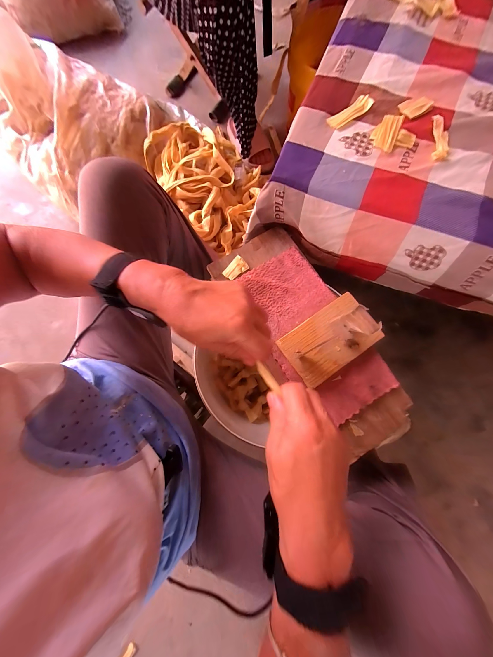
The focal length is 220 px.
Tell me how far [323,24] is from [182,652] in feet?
5.830

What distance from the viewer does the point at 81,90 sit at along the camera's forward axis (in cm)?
60.7

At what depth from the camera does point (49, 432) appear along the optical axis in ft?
0.621

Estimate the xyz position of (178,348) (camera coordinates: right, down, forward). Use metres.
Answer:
(-0.212, 0.061, 0.694)

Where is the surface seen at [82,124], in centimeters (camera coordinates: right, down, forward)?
(-44.8, -55.7, 61.1)

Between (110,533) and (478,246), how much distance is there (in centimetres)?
51.9

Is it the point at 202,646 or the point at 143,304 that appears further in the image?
the point at 202,646

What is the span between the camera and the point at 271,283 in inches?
15.23

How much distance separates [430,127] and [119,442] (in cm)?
60.9

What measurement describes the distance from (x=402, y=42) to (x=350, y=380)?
22.04 inches

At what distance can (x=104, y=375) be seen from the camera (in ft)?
1.062

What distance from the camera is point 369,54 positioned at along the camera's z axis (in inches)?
14.67

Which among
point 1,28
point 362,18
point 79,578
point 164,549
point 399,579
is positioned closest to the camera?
point 79,578

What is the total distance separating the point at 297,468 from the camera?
0.595ft

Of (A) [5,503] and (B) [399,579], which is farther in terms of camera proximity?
(B) [399,579]

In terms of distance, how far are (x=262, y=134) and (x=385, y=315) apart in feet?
2.750

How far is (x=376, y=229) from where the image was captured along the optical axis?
0.331m

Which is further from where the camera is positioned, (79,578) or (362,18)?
(362,18)

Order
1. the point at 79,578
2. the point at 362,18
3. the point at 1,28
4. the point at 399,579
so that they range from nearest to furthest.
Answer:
the point at 79,578 → the point at 399,579 → the point at 362,18 → the point at 1,28

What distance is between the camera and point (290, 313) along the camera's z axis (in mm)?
376

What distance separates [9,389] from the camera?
0.586 ft

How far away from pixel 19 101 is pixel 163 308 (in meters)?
0.862

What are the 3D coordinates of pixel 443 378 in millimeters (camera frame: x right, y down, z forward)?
(579, 147, 655)
